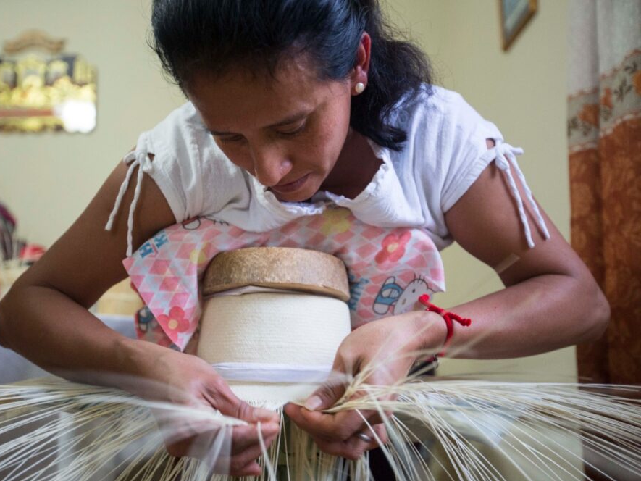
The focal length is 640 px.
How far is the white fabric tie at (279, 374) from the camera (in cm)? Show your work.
Edge pixels: (214, 369), (331, 373)
Actual size ≈ 13.3 cm
Size in pixels = sqrt((331 - 214)^2 + (373 - 369)^2) = 117 px
Depth = focal length * actual size / size in pixels = 640 * 13.3 / 117 = 72.8 cm
